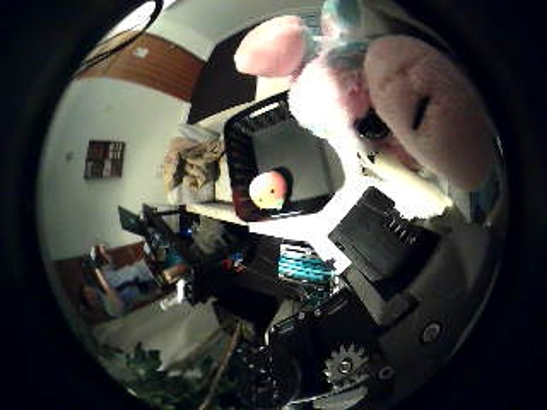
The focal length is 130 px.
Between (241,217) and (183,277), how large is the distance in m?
0.61

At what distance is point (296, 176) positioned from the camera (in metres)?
0.44

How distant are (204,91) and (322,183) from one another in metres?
2.78

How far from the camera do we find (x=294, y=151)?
1.430ft

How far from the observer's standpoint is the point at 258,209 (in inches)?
18.66

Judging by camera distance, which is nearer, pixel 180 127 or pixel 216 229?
pixel 180 127

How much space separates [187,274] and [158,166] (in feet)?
6.71

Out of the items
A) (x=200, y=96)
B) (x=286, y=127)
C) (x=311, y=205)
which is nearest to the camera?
(x=311, y=205)

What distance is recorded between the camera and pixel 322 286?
47.8cm

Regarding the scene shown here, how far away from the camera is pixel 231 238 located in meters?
1.12

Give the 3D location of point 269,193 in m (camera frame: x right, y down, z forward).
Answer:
(-0.003, -0.023, 0.379)

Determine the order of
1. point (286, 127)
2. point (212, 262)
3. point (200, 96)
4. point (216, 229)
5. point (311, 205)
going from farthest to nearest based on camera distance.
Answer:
point (200, 96) > point (216, 229) > point (212, 262) > point (286, 127) > point (311, 205)

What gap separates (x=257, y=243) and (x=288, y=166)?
108.0 centimetres

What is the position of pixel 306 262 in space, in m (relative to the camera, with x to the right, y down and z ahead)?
(0.154, 0.256, 0.502)

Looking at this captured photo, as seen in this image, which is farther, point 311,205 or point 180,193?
point 180,193

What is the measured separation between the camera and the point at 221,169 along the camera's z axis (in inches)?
41.03

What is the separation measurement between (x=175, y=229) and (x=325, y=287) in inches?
103.96

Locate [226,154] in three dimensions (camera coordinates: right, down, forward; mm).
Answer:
(-142, -153, 391)

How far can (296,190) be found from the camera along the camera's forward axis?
44.5 centimetres

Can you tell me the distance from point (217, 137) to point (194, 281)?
1.16m

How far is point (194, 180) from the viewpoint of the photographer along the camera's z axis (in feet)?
2.78

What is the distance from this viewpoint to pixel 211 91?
1.66 m

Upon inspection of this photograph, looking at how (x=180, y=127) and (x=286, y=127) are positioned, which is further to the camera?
(x=180, y=127)
